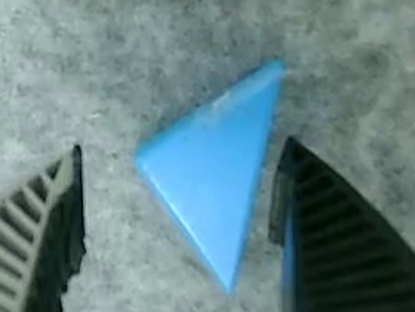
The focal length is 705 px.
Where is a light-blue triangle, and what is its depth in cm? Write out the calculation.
Location: (212, 166)
Edges: (140, 148), (258, 177)
Apparent size = sqrt((258 - 140)^2 + (177 - 148)^2) = 122 px
Physical size ≈ 2.4 cm
Depth = focal length * physical size / apparent size = 705 * 2.4 / 122 = 13.9 cm
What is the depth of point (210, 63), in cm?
14.1
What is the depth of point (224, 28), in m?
0.14
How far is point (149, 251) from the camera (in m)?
0.15
